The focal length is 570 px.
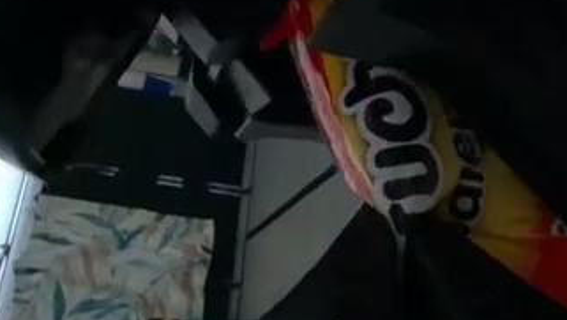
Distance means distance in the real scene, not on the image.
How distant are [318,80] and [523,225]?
0.05 metres

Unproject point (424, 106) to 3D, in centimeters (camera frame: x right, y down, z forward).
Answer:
(2.7, -1.0, 10.5)

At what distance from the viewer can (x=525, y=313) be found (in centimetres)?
6.2

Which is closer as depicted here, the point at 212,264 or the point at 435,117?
the point at 435,117

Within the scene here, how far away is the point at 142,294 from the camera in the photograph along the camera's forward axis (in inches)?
162.40

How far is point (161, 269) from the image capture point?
165.21 inches

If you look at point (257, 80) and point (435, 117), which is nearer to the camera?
point (435, 117)

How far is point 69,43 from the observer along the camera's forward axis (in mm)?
99

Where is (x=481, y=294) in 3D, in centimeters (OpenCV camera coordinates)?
(2.4, 1.6, 6.7)

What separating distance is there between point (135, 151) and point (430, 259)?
438.7cm

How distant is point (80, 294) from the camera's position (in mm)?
4088

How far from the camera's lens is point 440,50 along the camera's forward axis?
0.10 m

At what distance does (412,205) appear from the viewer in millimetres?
98

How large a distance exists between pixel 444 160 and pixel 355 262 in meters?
0.04

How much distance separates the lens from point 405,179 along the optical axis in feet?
0.33

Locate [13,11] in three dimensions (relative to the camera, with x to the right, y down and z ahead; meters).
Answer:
(-0.040, -0.022, 0.089)

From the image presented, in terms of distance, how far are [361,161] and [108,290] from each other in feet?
14.00

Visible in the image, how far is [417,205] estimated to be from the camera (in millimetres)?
98

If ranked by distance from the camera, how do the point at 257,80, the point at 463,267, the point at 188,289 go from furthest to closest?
the point at 188,289 > the point at 257,80 > the point at 463,267

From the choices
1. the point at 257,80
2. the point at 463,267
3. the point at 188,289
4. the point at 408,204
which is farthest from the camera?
the point at 188,289

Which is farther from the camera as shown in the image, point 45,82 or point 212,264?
point 212,264
